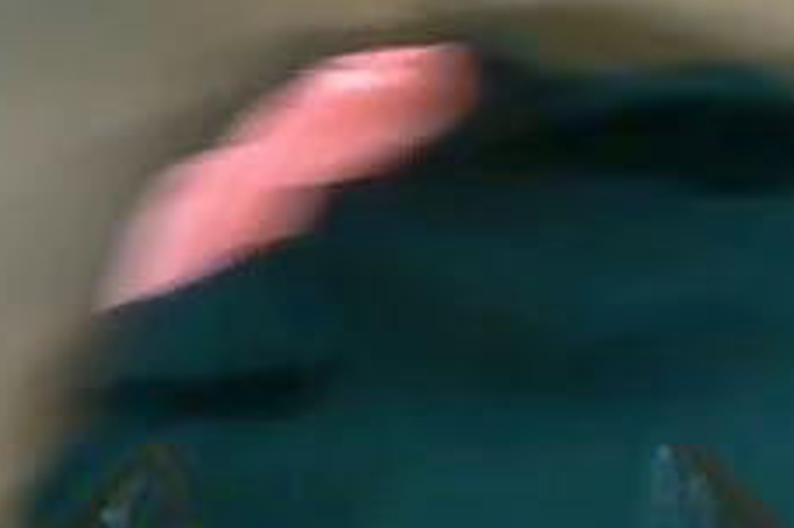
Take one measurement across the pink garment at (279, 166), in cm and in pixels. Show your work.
Physical size: about 13.7 cm
Edge pixels: (106, 286), (455, 46)
Size in pixels = sqrt((455 - 106)^2 + (286 - 46)^2) = 424 px
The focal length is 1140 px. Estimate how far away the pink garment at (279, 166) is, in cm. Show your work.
Depth = focal length * physical size / size in pixels = 1140 * 13.7 / 424 = 36.8 cm
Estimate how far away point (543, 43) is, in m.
0.357
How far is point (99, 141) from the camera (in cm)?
37.9
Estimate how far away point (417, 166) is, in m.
0.347
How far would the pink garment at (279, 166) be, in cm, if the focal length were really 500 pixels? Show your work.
Depth = focal length * physical size / size in pixels = 500 * 13.7 / 424 = 16.2 cm
